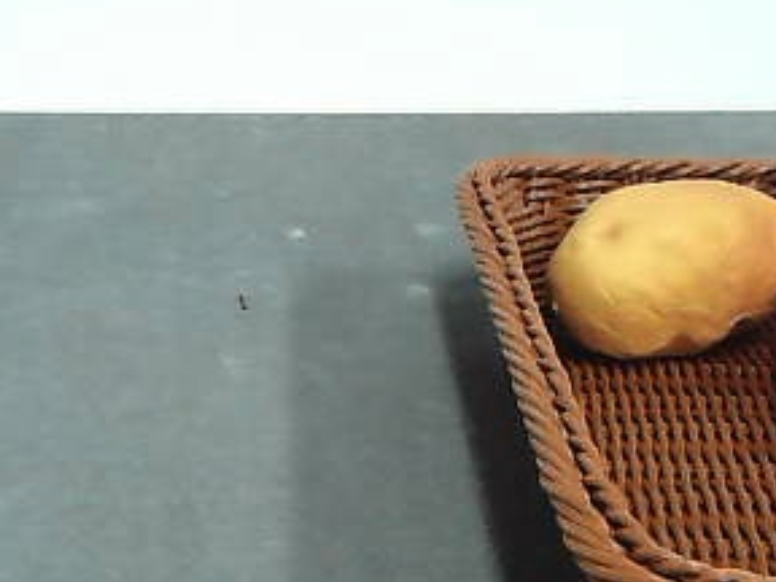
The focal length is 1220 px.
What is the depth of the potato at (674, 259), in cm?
43.8
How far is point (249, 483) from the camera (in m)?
0.39
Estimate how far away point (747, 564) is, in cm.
34.1
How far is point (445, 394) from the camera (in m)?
0.44
